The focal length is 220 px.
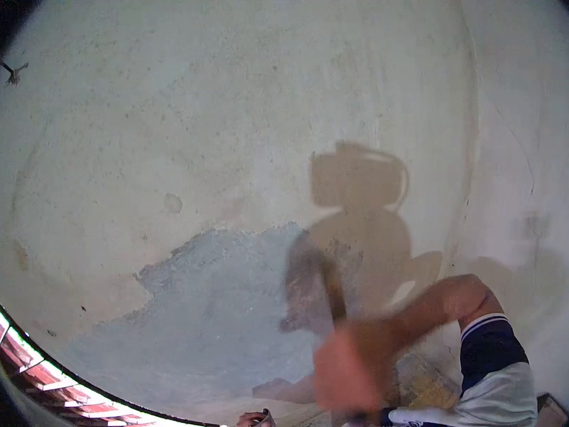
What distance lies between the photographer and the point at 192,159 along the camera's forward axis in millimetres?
153

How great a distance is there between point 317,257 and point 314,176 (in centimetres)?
10.6

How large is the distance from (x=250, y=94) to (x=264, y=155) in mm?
53

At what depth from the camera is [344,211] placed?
24.8 cm

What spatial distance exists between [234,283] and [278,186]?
0.114 meters

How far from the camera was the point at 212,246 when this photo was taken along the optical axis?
19.3 cm

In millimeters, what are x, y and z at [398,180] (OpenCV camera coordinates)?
(158, -46, 272)

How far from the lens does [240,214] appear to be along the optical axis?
19.2 cm

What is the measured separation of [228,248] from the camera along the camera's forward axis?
0.201 meters

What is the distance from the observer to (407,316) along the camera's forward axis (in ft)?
0.756

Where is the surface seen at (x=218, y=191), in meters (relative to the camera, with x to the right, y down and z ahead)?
(-0.054, -0.018, 0.174)

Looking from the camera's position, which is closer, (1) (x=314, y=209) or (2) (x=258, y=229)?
(2) (x=258, y=229)

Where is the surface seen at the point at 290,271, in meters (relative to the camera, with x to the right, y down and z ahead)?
(0.006, 0.069, 0.251)

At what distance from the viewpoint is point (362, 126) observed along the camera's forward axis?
20.8cm

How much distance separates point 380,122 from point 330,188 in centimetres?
9.8

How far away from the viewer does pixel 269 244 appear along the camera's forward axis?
22.0 centimetres

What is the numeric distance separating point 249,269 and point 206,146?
132 mm

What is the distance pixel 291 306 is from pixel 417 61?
1.238 feet

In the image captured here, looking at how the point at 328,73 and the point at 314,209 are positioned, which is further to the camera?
the point at 314,209

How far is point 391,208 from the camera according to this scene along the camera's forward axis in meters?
0.291
